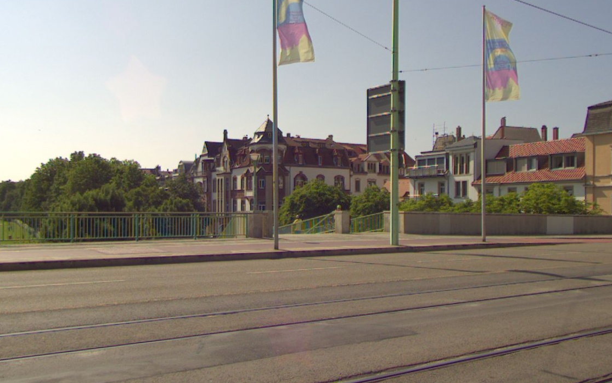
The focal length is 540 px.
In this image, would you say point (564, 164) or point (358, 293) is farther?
point (564, 164)

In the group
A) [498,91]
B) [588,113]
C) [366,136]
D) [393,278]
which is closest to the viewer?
[393,278]

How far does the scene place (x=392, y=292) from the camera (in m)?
9.08

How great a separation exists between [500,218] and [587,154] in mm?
25070

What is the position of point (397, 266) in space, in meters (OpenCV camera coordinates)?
(2.18, 1.77, 13.64)

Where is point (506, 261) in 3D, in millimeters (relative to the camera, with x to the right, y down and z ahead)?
(5320, 1808, 15423)

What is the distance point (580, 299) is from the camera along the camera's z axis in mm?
8792

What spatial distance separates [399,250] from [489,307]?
37.5ft

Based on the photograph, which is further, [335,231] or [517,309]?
[335,231]

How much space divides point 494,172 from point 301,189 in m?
21.9

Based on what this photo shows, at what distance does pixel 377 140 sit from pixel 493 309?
15210 millimetres

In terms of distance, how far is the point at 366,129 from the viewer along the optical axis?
22942 mm

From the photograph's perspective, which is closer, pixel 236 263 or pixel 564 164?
pixel 236 263

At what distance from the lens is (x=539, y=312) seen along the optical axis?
7.61m

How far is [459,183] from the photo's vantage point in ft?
214

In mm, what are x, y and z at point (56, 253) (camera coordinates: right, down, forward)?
(-6646, 1565, 13622)

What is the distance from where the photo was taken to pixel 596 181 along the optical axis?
170ft

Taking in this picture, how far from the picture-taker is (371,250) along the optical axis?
62.7 feet

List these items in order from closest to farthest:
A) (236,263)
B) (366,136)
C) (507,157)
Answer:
(236,263) → (366,136) → (507,157)

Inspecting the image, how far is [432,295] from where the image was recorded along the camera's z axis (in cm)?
895

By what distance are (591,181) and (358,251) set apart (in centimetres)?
4119

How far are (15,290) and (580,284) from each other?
1014cm

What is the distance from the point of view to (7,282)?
30.8 ft
